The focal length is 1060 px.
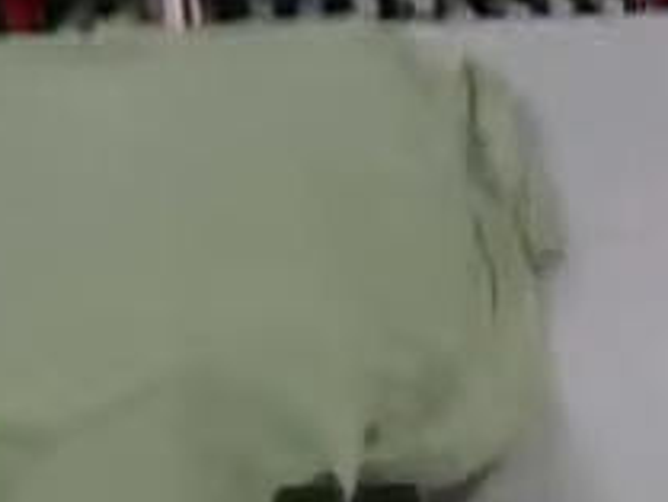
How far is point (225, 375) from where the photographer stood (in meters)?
0.331

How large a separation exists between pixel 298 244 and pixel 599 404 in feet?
0.477

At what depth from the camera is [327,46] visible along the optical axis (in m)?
0.640

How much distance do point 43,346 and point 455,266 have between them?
0.151 metres

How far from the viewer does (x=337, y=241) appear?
1.385 feet

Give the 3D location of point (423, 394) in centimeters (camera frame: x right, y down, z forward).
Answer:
(2.8, 4.5, 32.4)

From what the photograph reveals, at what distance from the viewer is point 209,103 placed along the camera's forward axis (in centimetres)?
56.6

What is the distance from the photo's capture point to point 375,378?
0.332 meters

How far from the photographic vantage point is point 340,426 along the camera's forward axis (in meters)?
0.304

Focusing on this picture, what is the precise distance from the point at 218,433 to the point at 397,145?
233 mm

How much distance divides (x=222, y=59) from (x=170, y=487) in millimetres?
382

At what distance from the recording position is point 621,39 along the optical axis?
25.72 inches

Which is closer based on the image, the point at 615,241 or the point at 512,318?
the point at 512,318

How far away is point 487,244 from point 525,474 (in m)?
0.134

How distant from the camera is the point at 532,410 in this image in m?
0.320

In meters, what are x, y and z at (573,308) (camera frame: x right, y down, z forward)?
(0.086, 0.021, 0.375)

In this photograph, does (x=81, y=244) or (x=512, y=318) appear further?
(x=81, y=244)

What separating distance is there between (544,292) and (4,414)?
7.49 inches

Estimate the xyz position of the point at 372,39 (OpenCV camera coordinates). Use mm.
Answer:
(24, -126, 651)

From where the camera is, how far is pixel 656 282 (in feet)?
1.270
